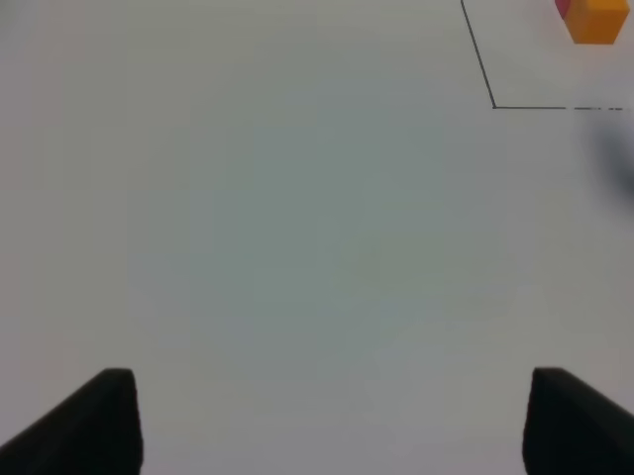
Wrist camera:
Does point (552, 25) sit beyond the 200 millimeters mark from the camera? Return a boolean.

True

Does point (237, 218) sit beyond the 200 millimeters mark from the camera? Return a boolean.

True

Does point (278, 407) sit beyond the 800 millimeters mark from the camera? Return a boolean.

False

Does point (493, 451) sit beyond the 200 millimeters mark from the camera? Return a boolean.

True

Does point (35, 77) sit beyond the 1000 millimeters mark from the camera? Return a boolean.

False

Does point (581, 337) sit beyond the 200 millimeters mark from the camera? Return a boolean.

True

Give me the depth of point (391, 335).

363 millimeters

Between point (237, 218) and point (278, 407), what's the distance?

138 millimeters

